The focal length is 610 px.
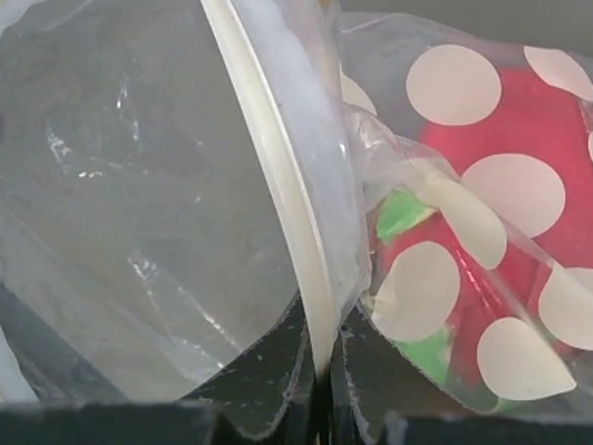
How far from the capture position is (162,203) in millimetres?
349

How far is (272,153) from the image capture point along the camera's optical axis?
0.11 m

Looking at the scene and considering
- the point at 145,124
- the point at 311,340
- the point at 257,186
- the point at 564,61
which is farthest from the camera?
the point at 145,124

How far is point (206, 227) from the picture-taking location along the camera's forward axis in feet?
1.11

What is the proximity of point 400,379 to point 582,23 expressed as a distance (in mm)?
245

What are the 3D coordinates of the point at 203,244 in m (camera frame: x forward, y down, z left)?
(0.339, 0.012, 0.051)

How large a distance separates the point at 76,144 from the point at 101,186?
29mm

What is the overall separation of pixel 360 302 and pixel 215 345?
214 millimetres

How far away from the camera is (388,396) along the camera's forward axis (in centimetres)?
7.9

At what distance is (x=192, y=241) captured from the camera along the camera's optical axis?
0.34 m

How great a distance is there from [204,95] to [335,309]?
0.24 meters

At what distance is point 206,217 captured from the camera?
0.34 meters

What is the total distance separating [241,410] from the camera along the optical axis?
0.07 m

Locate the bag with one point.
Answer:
[511,297]

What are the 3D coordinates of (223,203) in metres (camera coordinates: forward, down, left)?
(0.335, -0.011, 0.040)

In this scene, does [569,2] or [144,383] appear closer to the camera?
[569,2]

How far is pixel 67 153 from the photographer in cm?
36.2

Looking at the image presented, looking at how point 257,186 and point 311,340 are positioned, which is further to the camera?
point 257,186
